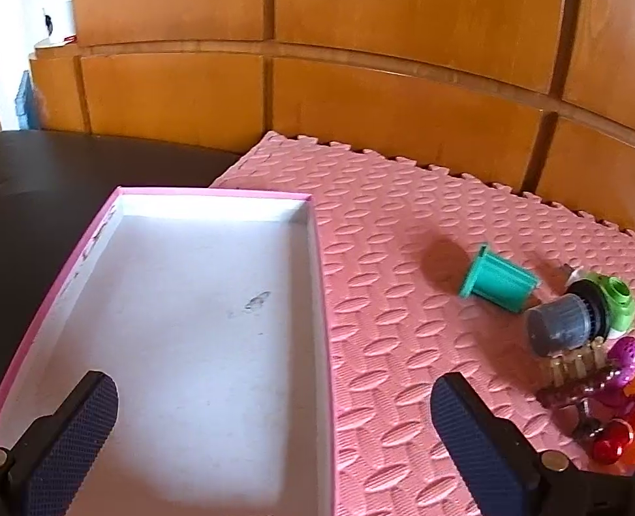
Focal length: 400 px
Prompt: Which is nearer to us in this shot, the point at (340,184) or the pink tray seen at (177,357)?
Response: the pink tray seen at (177,357)

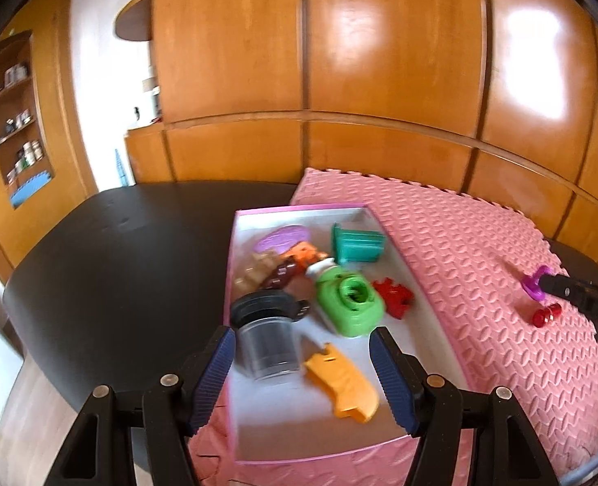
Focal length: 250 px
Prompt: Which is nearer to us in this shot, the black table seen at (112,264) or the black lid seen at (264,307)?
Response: the black lid

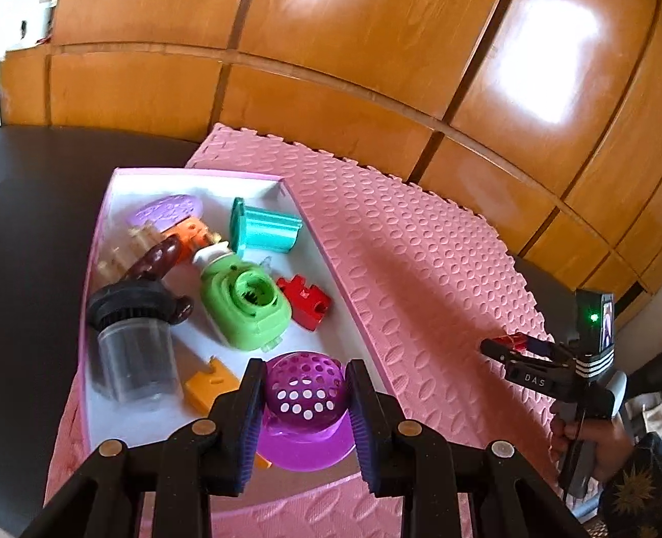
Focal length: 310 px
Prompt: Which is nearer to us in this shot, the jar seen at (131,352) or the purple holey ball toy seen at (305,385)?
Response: the purple holey ball toy

